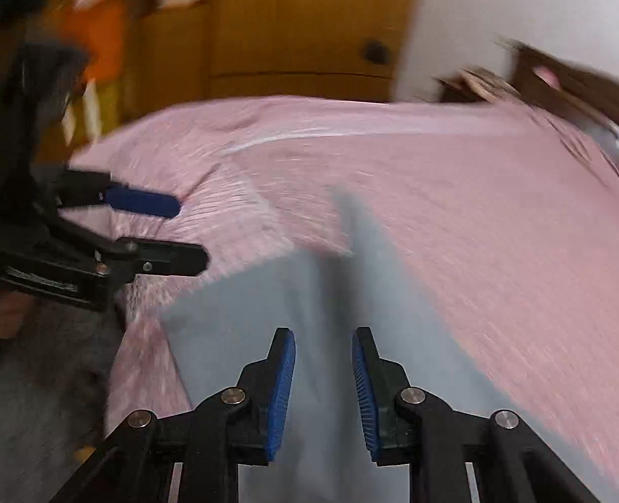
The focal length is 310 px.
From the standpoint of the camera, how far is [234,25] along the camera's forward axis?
4.841ft

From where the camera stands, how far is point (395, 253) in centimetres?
40.1

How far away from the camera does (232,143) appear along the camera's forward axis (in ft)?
1.843

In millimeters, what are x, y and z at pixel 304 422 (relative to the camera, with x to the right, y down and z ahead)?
(-5, 143, 231)

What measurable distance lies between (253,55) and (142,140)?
152.9 cm

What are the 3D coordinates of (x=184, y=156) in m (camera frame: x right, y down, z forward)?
(-0.228, -0.173, 0.516)

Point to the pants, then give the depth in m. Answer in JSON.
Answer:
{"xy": [234, 312], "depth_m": 0.299}

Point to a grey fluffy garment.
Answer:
(21, 403)

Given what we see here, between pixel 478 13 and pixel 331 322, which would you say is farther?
pixel 478 13

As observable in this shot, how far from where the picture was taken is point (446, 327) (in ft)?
1.059

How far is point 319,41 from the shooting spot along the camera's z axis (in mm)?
1797

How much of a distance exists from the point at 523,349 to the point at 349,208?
0.317m

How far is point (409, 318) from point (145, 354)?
0.276m

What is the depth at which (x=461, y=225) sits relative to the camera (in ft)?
1.551

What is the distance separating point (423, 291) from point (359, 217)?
148mm

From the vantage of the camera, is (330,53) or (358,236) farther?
(330,53)

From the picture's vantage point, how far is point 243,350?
270 mm

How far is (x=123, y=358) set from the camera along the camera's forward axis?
0.796 feet

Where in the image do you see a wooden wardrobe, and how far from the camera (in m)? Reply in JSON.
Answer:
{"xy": [304, 3], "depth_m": 1.541}

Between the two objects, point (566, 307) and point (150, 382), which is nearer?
point (150, 382)
